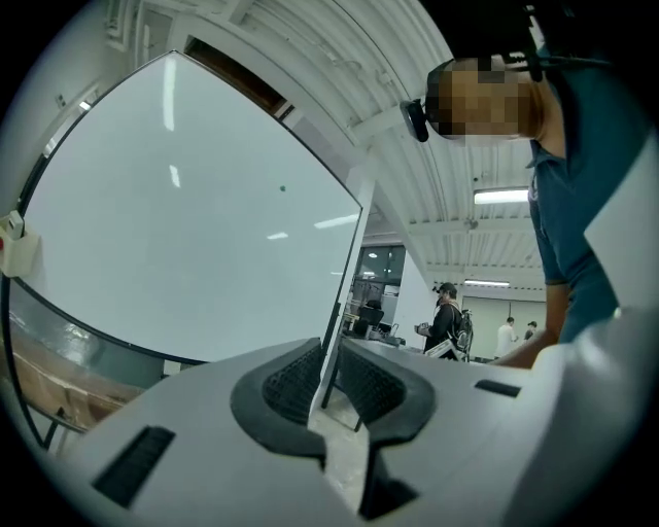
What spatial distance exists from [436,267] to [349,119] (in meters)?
3.569

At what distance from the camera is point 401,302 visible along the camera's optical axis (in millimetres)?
4642

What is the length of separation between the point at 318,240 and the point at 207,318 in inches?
18.14

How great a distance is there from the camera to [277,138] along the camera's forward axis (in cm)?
45.5

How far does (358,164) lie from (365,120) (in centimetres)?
45.6

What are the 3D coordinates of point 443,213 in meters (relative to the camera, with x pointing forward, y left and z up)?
(1.985, -1.731, 0.761)

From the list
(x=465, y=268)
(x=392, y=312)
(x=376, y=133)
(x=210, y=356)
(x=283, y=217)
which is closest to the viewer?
(x=210, y=356)

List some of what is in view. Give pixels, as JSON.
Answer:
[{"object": "thin slit", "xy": [331, 356]}]

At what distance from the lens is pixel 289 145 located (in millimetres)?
493

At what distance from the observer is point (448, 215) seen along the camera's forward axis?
6.485 ft

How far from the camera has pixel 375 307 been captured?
280.3cm

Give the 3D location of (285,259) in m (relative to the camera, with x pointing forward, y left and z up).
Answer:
(0.512, 0.146, 0.013)

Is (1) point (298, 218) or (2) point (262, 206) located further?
(1) point (298, 218)

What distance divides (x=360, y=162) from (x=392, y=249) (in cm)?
404.8

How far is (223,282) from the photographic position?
0.372 metres

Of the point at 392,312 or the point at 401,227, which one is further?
the point at 392,312

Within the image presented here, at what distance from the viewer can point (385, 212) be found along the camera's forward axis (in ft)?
6.881

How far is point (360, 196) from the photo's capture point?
1329 mm
